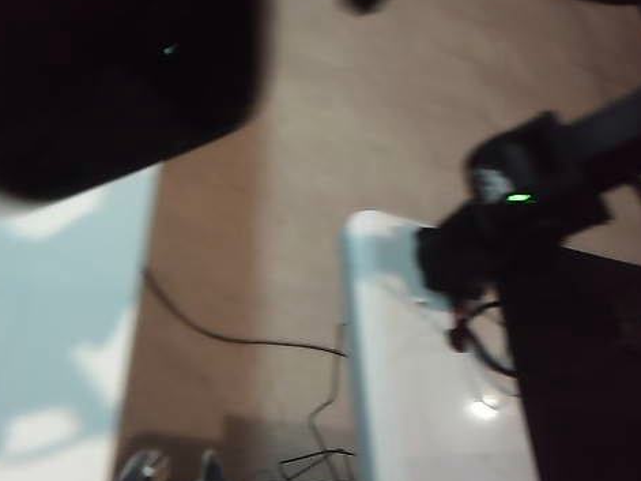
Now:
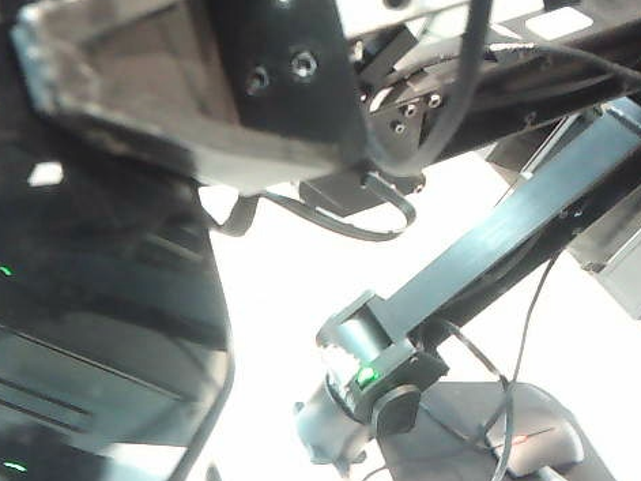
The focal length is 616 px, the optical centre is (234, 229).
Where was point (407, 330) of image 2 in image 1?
[582, 159]
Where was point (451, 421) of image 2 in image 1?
[579, 285]
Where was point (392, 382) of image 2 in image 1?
[549, 210]
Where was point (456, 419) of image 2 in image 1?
[585, 284]
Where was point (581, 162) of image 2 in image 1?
out of view
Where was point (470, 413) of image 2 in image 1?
[601, 283]
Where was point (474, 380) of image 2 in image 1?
[613, 255]
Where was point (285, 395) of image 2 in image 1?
[412, 218]
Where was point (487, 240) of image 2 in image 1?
out of view
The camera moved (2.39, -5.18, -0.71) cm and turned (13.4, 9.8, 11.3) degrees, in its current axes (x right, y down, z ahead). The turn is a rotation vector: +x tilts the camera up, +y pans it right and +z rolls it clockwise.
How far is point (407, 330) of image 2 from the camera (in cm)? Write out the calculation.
Match in image 1: (582, 159)
Lens distortion: small
With the camera's turn undone = (582, 159) rotated by (-13.4, -9.8, -11.3) degrees = (447, 251)
Disparity in y = 251 - 330 = -79 px
Pixels from centre = 251 - 229 = 22 px
Depth = (focal length * move down - pixels from centre * move ahead) / disparity = (616 * (-5.18) - 22 * (-0.71)) / (-79) = (-3190.88 - (-15.62)) / (-79) = -3175.26 / (-79) = 40.2 cm
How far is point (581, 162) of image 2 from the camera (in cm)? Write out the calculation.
Match in image 1: out of view, so can't triangulate
Depth ~ 43.3 cm
